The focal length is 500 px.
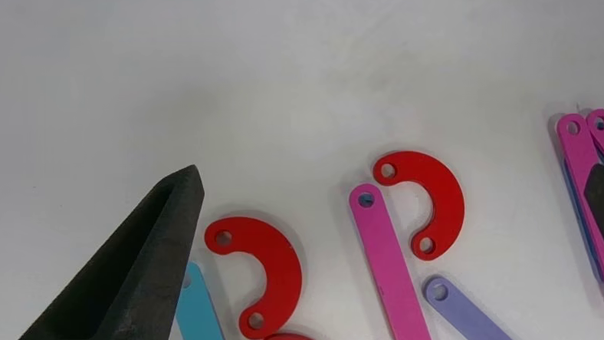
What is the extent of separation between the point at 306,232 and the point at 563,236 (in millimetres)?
164

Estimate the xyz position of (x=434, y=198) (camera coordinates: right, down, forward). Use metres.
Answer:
(0.081, 0.017, 0.294)

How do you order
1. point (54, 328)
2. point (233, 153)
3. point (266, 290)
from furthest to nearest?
point (233, 153) > point (266, 290) > point (54, 328)

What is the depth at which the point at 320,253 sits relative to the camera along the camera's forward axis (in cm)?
29.3

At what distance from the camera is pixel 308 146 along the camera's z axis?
304 mm

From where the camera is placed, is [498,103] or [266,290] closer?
[266,290]

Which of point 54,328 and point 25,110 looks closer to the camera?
point 54,328

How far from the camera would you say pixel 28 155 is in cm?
30.2

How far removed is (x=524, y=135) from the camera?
30.7 cm

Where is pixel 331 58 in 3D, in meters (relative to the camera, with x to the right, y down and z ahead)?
(0.020, -0.069, 0.314)

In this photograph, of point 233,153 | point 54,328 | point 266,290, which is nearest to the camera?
point 54,328

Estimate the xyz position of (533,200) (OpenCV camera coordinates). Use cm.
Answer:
(14.8, 1.9, 30.0)

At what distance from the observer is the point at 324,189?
29.9 cm

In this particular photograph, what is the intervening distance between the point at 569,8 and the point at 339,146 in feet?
0.61

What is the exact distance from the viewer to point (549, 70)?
1.033ft

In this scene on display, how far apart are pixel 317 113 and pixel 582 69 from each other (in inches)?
7.13

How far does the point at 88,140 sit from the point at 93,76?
3.9 centimetres

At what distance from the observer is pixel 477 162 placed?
30.4cm

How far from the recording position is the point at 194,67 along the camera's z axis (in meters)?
0.31

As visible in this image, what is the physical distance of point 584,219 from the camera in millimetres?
294

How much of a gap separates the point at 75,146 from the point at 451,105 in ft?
0.74

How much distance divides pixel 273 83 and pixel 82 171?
4.80 inches

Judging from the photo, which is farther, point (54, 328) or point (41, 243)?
point (41, 243)
